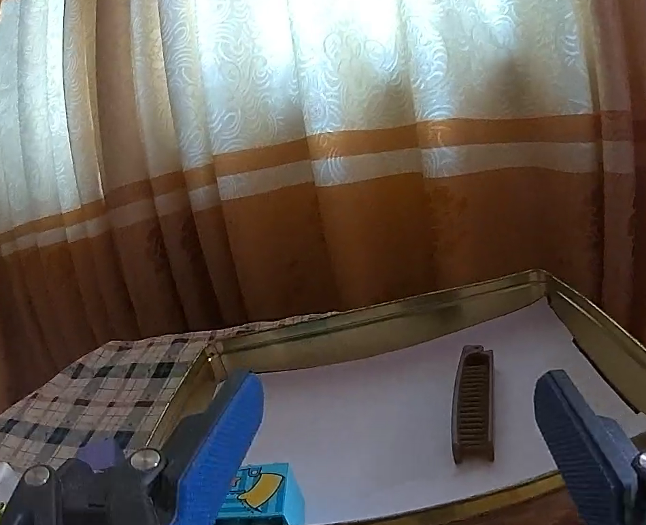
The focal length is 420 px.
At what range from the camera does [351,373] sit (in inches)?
12.60

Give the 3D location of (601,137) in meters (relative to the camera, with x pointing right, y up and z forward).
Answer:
(0.297, 0.139, 0.366)

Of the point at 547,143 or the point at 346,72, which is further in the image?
the point at 346,72

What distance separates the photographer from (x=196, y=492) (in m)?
0.075

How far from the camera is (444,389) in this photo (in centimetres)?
26.9

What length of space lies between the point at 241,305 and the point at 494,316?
0.446 m

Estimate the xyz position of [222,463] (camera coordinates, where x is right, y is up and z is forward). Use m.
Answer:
(-0.025, -0.047, 0.089)

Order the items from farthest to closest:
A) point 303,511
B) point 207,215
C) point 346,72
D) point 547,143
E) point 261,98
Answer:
point 207,215, point 261,98, point 346,72, point 547,143, point 303,511

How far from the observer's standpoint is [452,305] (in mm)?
322

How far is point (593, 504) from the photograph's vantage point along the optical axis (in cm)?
6.1

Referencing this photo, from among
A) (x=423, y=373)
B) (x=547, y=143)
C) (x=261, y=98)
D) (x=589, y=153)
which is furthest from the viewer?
(x=261, y=98)

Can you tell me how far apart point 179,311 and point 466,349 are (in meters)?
0.579

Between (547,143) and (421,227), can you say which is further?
(421,227)

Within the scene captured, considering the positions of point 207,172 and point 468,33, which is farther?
point 207,172

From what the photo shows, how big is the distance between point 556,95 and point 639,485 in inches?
17.93

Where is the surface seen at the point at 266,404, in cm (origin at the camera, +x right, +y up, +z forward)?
(-4.6, -10.7, 30.6)

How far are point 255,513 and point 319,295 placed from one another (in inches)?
18.03

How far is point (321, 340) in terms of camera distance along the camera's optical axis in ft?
1.107

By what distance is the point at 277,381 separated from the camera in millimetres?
331

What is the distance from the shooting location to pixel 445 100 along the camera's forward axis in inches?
16.91

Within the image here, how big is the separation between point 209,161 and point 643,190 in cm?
58.4

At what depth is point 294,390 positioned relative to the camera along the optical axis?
31.6cm

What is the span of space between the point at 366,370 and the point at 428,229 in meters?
0.268
